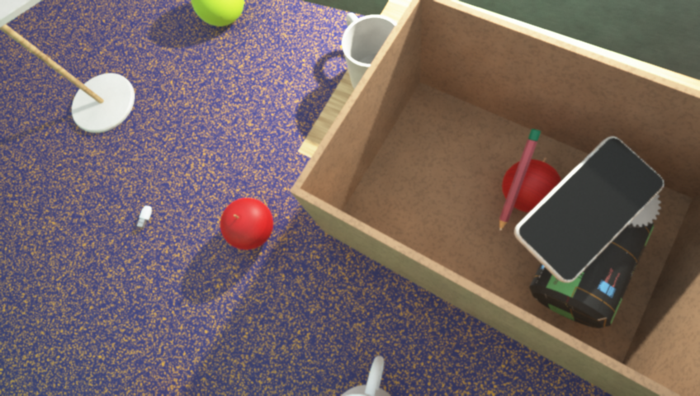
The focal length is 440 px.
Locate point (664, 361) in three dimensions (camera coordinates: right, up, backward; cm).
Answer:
(29.2, -15.2, -40.8)

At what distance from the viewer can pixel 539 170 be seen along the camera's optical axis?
49.9cm

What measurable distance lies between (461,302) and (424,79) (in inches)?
12.29

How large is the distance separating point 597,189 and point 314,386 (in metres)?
0.381

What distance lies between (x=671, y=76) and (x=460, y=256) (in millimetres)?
372

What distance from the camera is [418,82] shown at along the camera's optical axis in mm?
616

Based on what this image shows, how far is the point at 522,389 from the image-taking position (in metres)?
0.495

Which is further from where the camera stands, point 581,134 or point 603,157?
point 581,134

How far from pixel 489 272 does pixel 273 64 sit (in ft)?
1.426

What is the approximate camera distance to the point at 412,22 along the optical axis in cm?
48.2

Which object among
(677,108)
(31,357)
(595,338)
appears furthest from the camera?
(31,357)

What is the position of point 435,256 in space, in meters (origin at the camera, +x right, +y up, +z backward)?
(0.107, -0.073, -0.550)

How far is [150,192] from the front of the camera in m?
0.638

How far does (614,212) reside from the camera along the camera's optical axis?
43.5 cm

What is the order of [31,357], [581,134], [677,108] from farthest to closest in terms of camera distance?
[31,357], [581,134], [677,108]

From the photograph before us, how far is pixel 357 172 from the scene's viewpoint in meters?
0.563

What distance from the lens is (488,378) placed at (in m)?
0.503

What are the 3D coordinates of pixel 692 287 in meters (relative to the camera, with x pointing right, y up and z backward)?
(0.333, -0.087, -0.429)

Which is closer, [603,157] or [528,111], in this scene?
[603,157]

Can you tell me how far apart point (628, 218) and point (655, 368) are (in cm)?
14.3

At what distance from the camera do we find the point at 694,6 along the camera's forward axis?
0.731 metres

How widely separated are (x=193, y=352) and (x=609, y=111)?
1.850ft

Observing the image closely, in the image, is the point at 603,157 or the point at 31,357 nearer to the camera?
the point at 603,157
